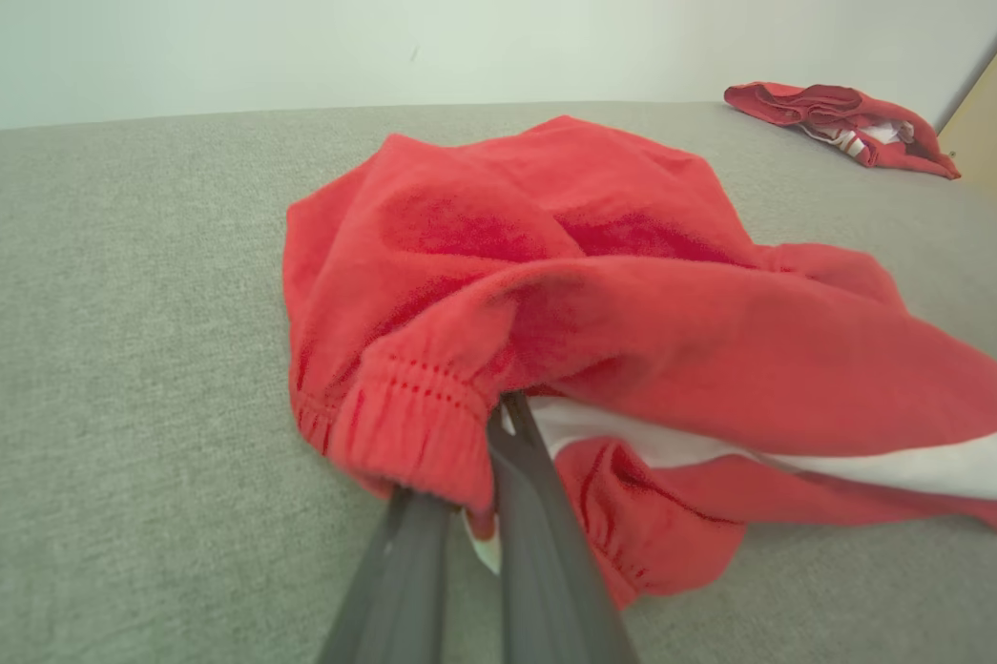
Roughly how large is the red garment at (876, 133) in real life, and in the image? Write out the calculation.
True size ~ 22.6 cm
Edge pixels: (744, 84), (952, 162)
Size in the image = sqrt((952 - 744)**2 + (162 - 84)**2) = 222 px
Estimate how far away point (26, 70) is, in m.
0.39
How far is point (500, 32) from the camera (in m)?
0.53
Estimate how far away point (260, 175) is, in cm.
24.6
